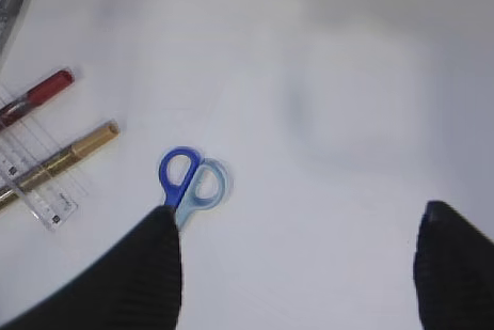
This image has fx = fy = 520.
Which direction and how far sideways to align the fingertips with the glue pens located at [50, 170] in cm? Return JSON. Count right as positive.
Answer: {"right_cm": -17.9}
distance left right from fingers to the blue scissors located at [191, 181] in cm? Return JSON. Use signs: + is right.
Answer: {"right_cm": -7.1}
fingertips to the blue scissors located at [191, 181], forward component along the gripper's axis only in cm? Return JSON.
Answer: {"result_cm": 22.7}
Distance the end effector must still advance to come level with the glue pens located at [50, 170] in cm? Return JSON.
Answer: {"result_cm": 24.6}
